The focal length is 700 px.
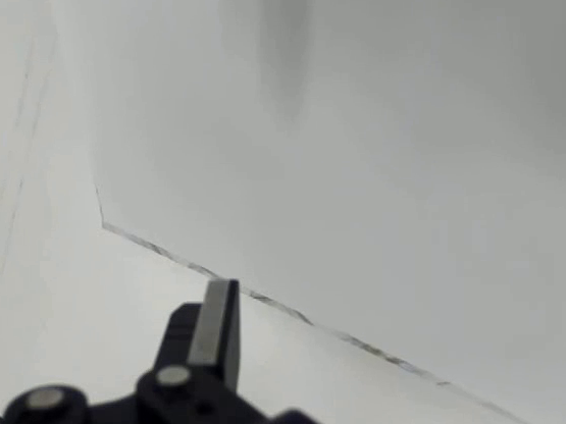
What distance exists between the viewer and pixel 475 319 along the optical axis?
205 millimetres

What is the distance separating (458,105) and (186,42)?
0.11 metres

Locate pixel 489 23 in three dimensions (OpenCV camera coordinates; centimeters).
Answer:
(5.1, -4.6, 17.1)

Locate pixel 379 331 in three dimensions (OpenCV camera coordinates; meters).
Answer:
(0.033, 0.041, 0.240)

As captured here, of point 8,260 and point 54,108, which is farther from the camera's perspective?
point 8,260

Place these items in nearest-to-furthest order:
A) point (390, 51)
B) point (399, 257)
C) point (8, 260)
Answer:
point (390, 51), point (399, 257), point (8, 260)

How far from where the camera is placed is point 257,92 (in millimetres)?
238

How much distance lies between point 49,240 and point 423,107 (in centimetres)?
32.1

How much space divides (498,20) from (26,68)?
1.041 feet

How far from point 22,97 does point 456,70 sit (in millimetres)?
317

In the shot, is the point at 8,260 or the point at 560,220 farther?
the point at 8,260

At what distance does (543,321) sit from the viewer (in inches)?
7.36

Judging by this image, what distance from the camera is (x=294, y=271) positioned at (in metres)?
0.26

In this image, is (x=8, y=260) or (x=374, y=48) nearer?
(x=374, y=48)

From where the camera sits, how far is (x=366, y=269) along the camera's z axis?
23.3 cm

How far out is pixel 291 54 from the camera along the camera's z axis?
0.22 metres

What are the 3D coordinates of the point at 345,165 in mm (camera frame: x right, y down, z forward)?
(20, -15, 222)

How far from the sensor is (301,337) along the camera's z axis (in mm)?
304

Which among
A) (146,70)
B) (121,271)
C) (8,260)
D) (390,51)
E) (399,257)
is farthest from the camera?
(8,260)

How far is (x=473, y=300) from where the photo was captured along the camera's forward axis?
203 mm

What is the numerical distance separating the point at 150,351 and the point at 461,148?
0.26 m

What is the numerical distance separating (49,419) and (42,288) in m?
0.39

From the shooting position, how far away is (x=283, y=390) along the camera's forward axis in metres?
0.32
